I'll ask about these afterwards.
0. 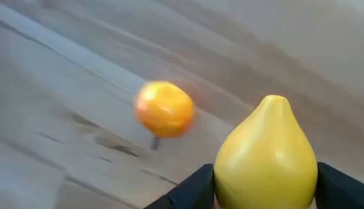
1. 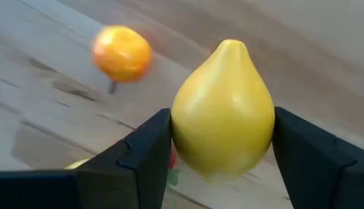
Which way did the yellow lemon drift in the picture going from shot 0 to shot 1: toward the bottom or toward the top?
Toward the top
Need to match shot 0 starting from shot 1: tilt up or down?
Up
